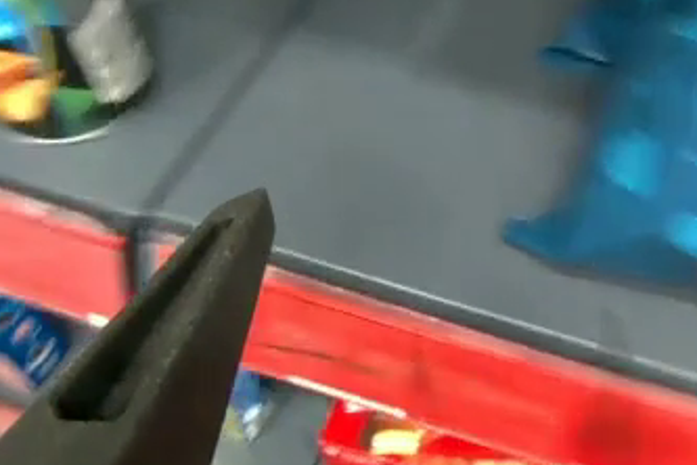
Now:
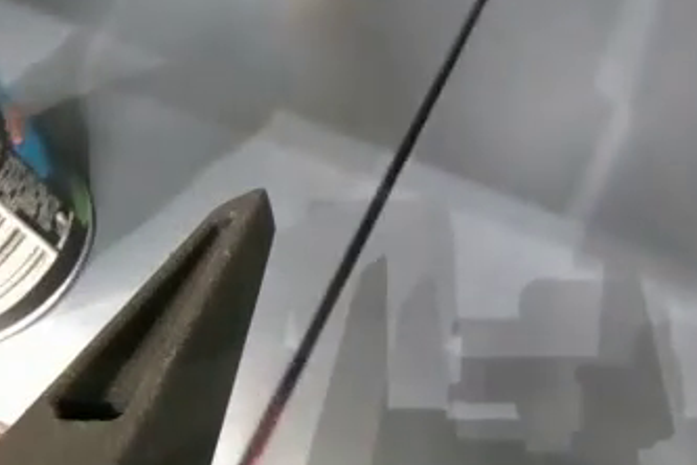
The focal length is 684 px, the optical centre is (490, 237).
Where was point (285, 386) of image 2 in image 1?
[189, 153]
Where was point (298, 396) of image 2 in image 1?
[197, 158]
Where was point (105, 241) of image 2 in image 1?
hidden
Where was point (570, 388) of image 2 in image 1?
[396, 152]
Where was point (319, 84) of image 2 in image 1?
out of view
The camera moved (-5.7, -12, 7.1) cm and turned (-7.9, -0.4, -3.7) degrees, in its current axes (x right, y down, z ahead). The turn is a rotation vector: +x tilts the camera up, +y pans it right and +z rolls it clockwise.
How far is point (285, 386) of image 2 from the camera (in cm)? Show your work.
Match in image 1: (189, 153)
Lens distortion: small
Without the rotation = (189, 153) rotated by (7.9, 0.4, 3.7) degrees = (195, 36)
Parallax in y = 36 - 386 = -350 px
Pixels from centre = 36 - 237 = -201 px
Depth = (focal length * move down - pixels from centre * move ahead) / parallax = (684 * (-12) - (-201) * 7.1) / (-350) = (-8208 - (-1427.1)) / (-350) = -6780.9 / (-350) = 19.4 cm
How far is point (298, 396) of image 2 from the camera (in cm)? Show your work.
Match in image 1: (197, 158)
Lens distortion: small
Without the rotation = (197, 158) rotated by (7.9, 0.4, 3.7) degrees = (203, 41)
Parallax in y = 41 - 396 = -355 px
Pixels from centre = 41 - 237 = -196 px
Depth = (focal length * move down - pixels from centre * move ahead) / parallax = (684 * (-12) - (-196) * 7.1) / (-355) = (-8208 - (-1391.6)) / (-355) = -6816.4 / (-355) = 19.2 cm
